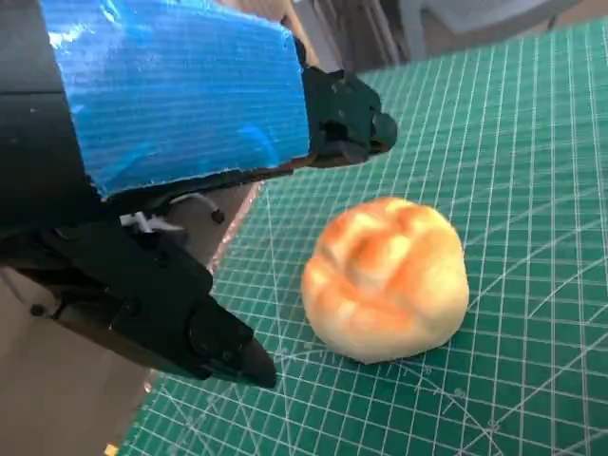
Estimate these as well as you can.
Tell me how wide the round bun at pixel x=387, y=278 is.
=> Approximately 7.2 centimetres.
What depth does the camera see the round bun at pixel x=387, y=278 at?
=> Approximately 14.9 centimetres.
